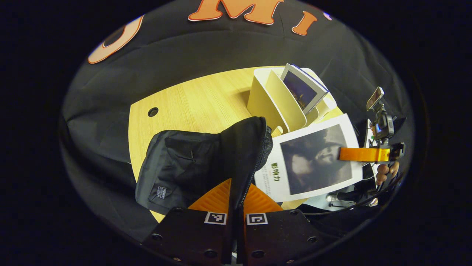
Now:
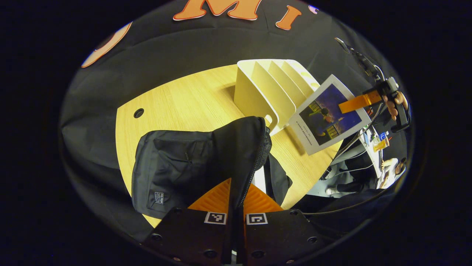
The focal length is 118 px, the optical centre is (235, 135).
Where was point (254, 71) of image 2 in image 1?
[269, 80]
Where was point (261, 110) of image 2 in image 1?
[273, 120]
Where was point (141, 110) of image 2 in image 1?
[156, 109]
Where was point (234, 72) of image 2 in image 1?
[249, 78]
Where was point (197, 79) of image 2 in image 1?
[212, 81]
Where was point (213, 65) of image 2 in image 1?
[228, 68]
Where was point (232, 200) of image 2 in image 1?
on the gripper
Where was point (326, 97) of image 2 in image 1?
moved
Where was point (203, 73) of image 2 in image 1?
[218, 76]
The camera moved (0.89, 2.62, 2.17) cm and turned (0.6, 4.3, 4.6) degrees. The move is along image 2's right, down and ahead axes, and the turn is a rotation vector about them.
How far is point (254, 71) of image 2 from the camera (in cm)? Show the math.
In image 1: (269, 80)
Lens distortion: too large to triangulate
Depth by eye ≈ 36.8 cm
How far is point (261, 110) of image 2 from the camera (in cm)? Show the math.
In image 1: (273, 120)
Lens distortion: small
Corrected for the turn = (273, 120) rotated by (-0.6, -4.3, -4.6) degrees = (262, 119)
Disparity in y = 119 - 110 = 9 px, too small to triangulate
Depth by eye ≈ 32.8 cm
